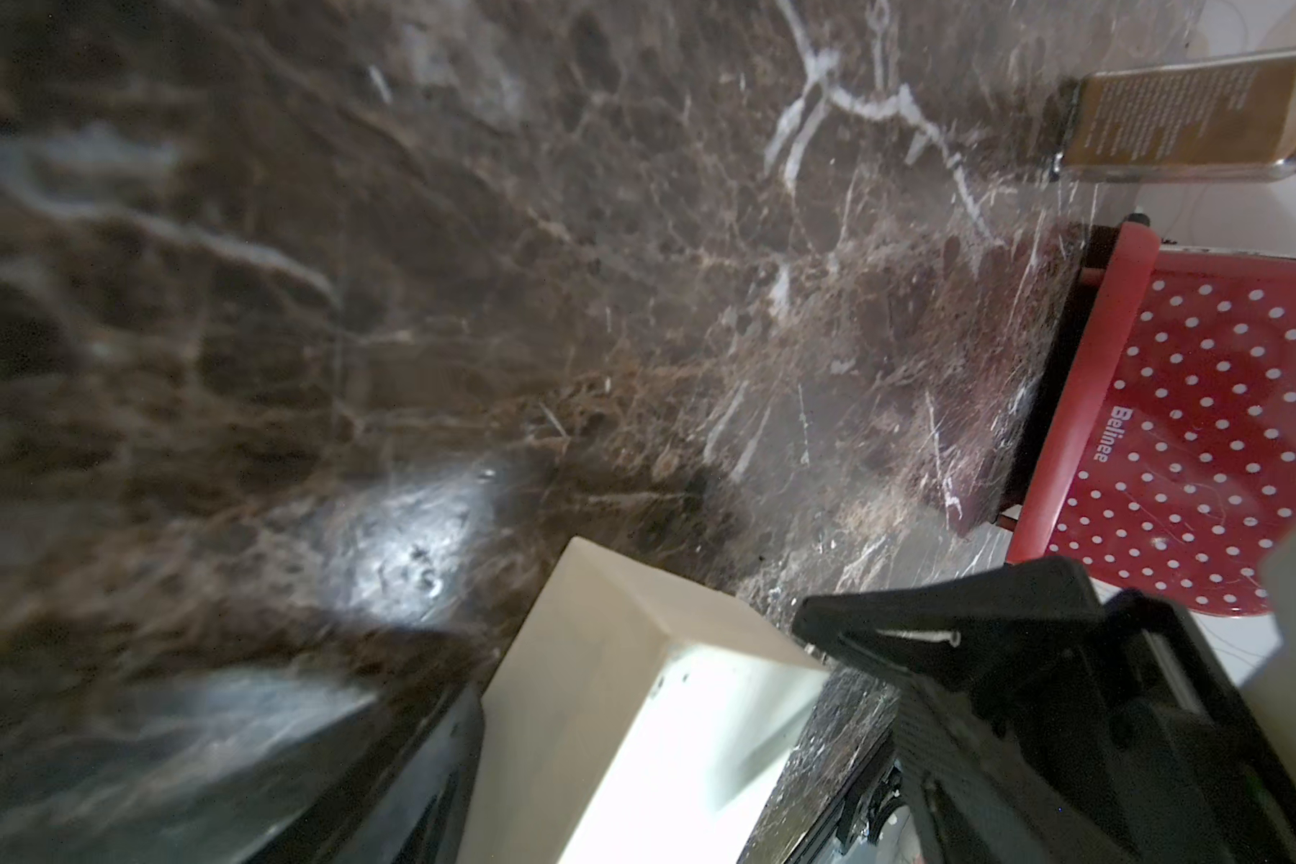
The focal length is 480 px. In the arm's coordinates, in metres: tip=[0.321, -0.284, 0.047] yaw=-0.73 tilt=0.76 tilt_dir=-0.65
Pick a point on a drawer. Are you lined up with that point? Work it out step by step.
Drawer: pixel (599, 644)
Going straight down, the gripper lands at: (685, 705)
Gap right in the picture ≈ -0.011 m
Gap up in the picture ≈ 0.013 m
Picture right, in the arm's axes = (cos(yaw), sin(yaw)) = (cos(-0.73), sin(-0.73)) = (0.745, -0.667)
Picture up, in the arm's axes = (-sin(yaw), cos(yaw)) = (0.667, 0.745)
Move = gap right × picture right + gap up × picture up = -0.011 × (0.745, -0.667) + 0.013 × (0.667, 0.745) = (0.000, 0.017) m
New position = tip + move = (0.321, -0.284) + (0.000, 0.017) = (0.321, -0.267) m
Length of the move = √(0.000² + 0.017²) = 0.017 m
Lined up (within 0.02 m)? 0.017 < 0.02, so yes
